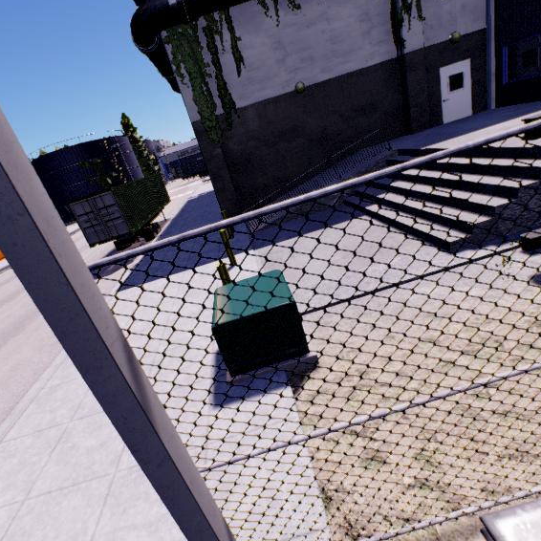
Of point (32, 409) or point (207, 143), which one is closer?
point (32, 409)

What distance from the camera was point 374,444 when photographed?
141 inches

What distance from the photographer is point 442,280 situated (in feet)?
20.2

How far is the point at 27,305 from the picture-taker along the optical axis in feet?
43.4

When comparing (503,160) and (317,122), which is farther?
(317,122)

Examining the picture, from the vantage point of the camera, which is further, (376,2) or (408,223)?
(376,2)

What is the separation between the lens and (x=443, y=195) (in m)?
8.14

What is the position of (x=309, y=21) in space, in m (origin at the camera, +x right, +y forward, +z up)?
(1.66, 13.26, 10.88)

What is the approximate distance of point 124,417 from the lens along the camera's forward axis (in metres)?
1.48

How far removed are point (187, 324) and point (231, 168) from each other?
10.2 meters

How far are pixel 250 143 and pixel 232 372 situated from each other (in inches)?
495

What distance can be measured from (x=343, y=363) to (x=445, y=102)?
1583 cm

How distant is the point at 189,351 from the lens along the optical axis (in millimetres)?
6006

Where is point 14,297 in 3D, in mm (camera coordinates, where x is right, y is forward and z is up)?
(-13191, 15183, -1393)

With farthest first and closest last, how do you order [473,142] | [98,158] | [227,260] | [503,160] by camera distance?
[98,158] → [227,260] → [503,160] → [473,142]

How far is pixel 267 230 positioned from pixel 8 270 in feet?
82.0

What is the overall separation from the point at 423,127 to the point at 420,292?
1257 cm

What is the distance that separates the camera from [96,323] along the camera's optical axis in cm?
130

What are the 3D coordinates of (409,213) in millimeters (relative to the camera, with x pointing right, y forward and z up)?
(3992, 9004, 1652)

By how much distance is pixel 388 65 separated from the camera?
565 inches

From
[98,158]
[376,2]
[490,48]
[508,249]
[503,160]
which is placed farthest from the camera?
[98,158]

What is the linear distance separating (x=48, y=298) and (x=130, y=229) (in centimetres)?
1515

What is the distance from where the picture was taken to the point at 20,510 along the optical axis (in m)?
3.78
